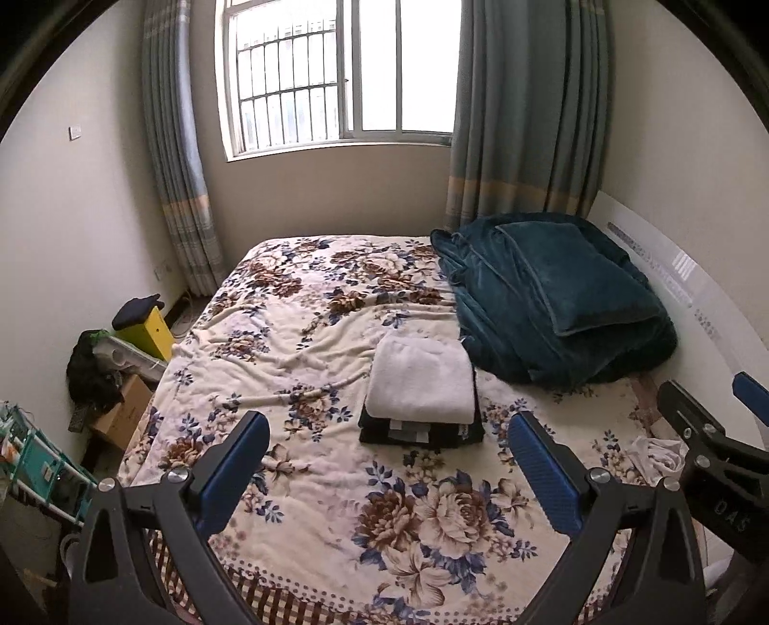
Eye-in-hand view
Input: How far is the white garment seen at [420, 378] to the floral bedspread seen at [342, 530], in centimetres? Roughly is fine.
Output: ~39 centimetres
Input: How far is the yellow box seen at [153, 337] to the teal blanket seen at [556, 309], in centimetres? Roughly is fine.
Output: ~185 centimetres
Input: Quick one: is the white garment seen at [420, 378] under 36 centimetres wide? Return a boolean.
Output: True
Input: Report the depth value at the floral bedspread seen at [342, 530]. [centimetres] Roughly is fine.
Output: ~50 centimetres
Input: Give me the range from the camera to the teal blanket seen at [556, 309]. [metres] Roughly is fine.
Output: ~0.73 metres
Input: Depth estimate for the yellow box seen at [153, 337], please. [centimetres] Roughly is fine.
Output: ~124 centimetres
